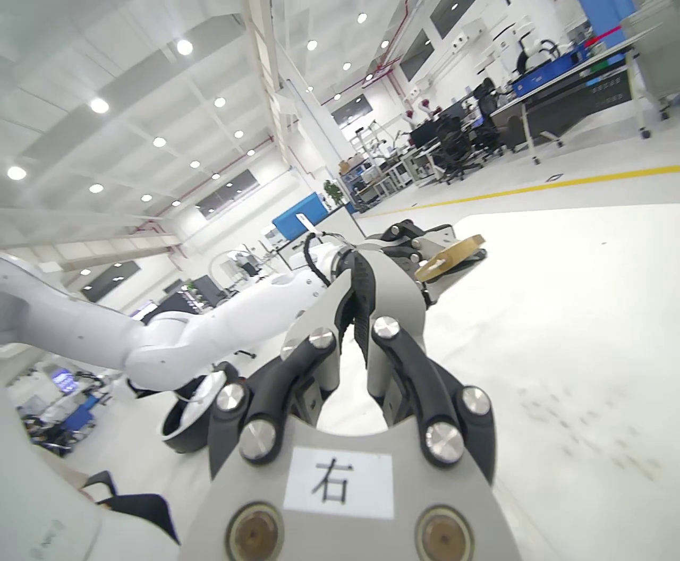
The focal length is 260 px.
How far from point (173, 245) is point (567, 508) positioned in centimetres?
759.4

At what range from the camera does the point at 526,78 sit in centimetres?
252.6

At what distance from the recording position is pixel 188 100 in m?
3.762

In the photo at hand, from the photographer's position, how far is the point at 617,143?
2.086 metres

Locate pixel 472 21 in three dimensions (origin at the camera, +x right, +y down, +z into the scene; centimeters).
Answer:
(246.0, -504.5, 473.6)

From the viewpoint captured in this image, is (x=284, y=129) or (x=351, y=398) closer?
(x=351, y=398)

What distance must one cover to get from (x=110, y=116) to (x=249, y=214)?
11.194ft

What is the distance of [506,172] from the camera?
3.308m

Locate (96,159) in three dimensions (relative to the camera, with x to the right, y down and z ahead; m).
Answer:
(-3.839, -1.710, 3.454)

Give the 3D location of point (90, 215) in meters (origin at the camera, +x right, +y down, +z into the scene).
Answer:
(-4.991, -1.081, 4.440)

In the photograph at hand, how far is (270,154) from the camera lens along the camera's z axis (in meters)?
6.463

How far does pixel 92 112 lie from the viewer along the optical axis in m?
2.769

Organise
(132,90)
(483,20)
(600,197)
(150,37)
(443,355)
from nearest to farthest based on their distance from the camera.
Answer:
(443,355) → (600,197) → (150,37) → (132,90) → (483,20)

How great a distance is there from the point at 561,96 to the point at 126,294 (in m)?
8.467

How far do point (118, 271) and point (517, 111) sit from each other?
8360mm

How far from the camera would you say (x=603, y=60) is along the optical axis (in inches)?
77.07

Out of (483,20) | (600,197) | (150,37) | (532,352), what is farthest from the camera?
(483,20)

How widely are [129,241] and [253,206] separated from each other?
2.988m

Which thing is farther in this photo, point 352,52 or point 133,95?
point 352,52

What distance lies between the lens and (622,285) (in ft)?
0.929

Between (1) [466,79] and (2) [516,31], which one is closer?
(2) [516,31]

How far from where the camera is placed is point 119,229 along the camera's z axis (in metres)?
5.518

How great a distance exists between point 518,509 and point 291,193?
6864 millimetres
